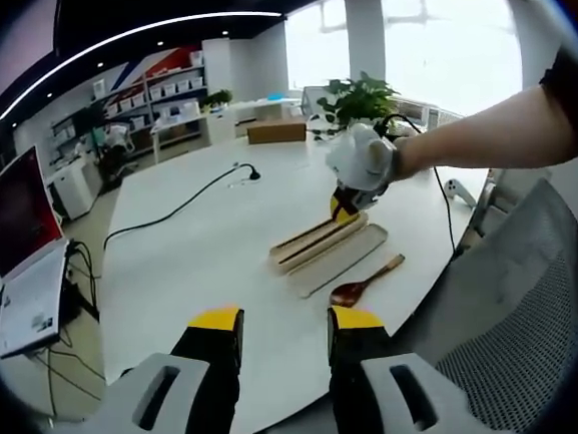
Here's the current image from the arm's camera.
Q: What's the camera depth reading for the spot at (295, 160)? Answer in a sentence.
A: In this image, the depth of the spot at (295, 160) is roughly 82.4 cm.
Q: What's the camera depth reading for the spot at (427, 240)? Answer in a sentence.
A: In this image, the depth of the spot at (427, 240) is roughly 41.0 cm.
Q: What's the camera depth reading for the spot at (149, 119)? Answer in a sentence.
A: In this image, the depth of the spot at (149, 119) is roughly 404.1 cm.
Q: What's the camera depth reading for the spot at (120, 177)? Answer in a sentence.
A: In this image, the depth of the spot at (120, 177) is roughly 307.5 cm.
